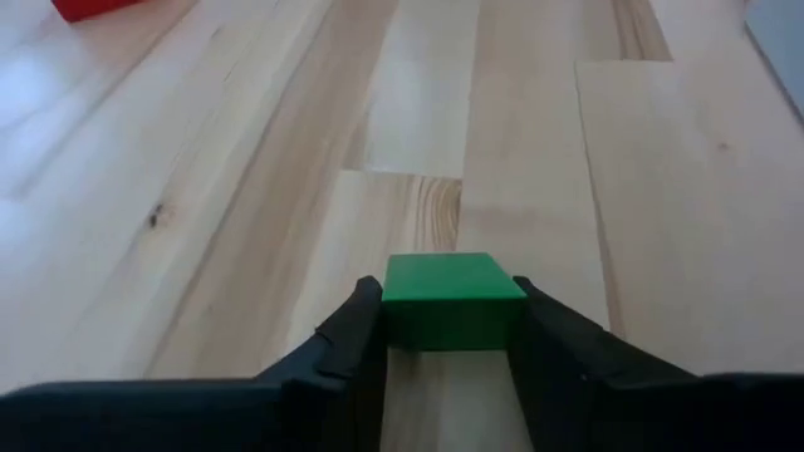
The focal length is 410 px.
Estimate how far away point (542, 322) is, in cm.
7.9
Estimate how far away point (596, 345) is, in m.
0.068
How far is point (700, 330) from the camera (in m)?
0.109
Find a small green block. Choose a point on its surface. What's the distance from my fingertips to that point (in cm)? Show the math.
Where the fingertips would meet: pixel (443, 301), depth ~ 11.0 cm
Small green block: pixel (454, 299), depth ~ 8.6 cm
Ahead = object depth - fingertip depth = 8.6 - 11.0 = -2.4 cm
Right of the fingertips ~ 0.0 cm
Down from the fingertips ~ -0.4 cm
Distance = sqrt(ahead**2 + right**2 + down**2) = sqrt((-2.4)**2 + 0.0**2 + (-0.4)**2) = 2.4 cm
